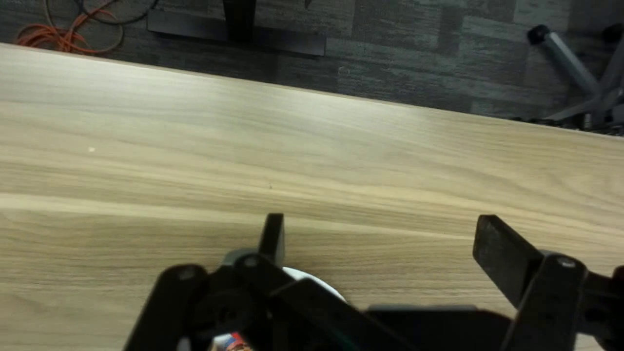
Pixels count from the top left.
distance from camera to point (578, 32) - 152.8 cm
distance to point (42, 62) minus distance to point (571, 270) - 17.3 cm
straight-line distance point (490, 23) to point (509, 92) - 29.3 cm
spatial distance point (578, 32) to point (61, 321) - 196.4 cm
point (222, 296) camera range - 11.0 cm
distance from point (571, 270) to point (222, 296) - 10.8 cm
lens-to-point (509, 92) distance - 150.0 cm
farther from lens, point (61, 321) or point (490, 23) - Point (490, 23)
